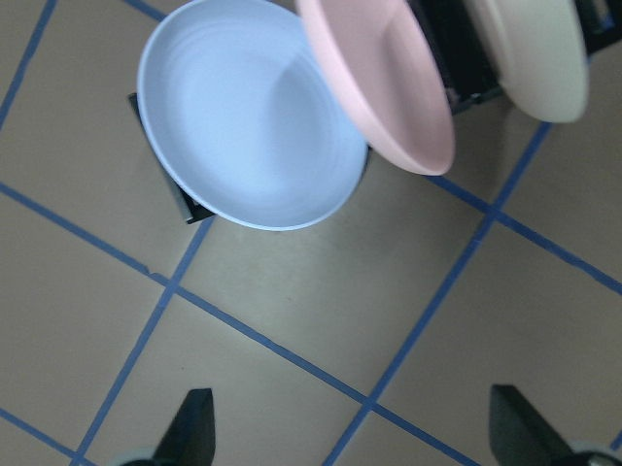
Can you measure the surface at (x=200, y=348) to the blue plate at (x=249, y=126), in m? 0.243 metres
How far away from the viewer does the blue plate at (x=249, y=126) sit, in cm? 40.4 centimetres
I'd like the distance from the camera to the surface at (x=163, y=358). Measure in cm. 49.0 centimetres
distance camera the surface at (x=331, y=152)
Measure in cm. 41.1 centimetres
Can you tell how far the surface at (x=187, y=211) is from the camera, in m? 0.392 metres
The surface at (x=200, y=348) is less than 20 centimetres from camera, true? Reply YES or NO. NO
